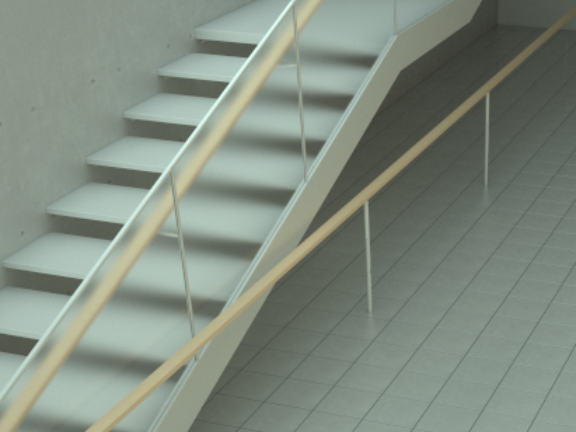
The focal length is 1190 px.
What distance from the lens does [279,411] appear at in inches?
282

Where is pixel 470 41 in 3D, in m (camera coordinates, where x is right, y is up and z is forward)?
(2.25, 2.09, 15.19)

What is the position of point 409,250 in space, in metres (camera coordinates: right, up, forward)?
(0.94, -0.26, 9.36)

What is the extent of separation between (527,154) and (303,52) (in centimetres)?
456

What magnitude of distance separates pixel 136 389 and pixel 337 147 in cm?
263

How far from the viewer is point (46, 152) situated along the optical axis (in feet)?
25.6

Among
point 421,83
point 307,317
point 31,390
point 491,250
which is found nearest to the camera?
point 31,390

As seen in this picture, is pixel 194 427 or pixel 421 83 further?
pixel 421 83

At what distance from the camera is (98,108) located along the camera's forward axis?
8.26m

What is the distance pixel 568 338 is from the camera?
781 centimetres

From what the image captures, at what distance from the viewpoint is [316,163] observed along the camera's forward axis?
760 centimetres

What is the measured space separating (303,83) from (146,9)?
5.84ft

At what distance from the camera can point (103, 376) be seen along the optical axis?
18.6 ft

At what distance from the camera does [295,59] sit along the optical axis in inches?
284

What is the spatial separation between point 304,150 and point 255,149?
0.63 meters

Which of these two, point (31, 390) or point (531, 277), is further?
point (531, 277)

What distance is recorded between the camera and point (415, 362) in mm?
7636

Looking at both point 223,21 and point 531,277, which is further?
point 223,21

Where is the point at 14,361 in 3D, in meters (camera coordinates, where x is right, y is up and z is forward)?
(-1.52, -0.83, 6.92)

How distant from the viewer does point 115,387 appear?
576 cm

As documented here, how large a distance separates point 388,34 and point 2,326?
3.29m

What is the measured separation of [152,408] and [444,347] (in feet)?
8.00

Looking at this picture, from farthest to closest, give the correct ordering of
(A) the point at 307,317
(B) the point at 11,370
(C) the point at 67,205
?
(A) the point at 307,317 → (C) the point at 67,205 → (B) the point at 11,370
